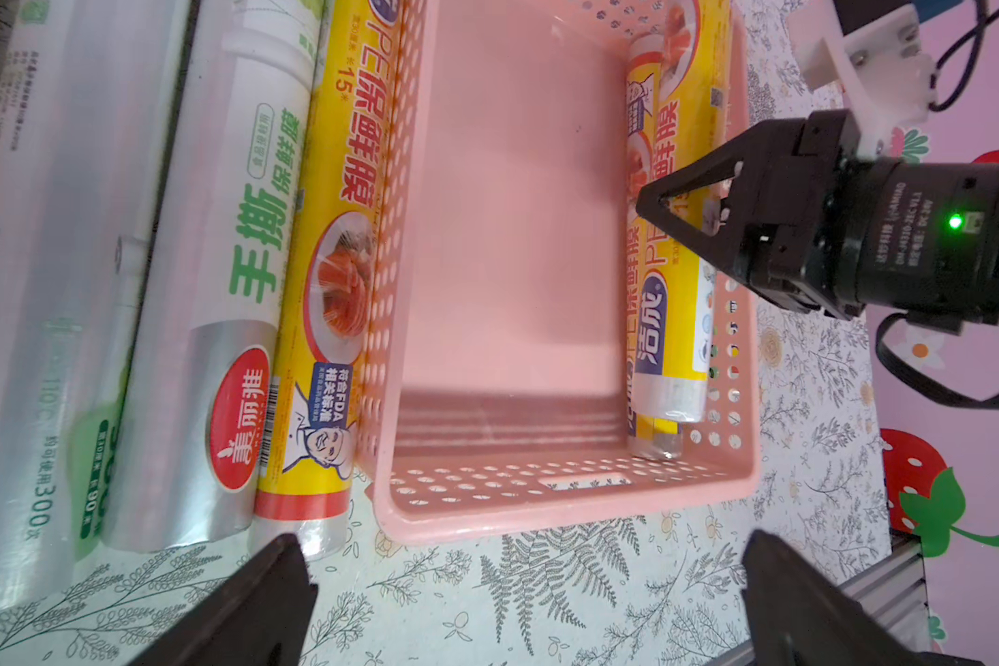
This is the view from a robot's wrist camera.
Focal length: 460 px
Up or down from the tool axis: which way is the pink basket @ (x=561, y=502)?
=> It's down.
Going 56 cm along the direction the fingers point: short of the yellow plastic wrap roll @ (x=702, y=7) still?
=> No.
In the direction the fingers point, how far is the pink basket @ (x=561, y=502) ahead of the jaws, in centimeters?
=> Close to 8.5 cm.
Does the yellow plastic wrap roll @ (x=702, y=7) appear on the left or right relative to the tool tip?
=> Pretty sure it's right.
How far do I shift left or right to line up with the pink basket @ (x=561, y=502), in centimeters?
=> Best guess: 1.2 cm to the right.
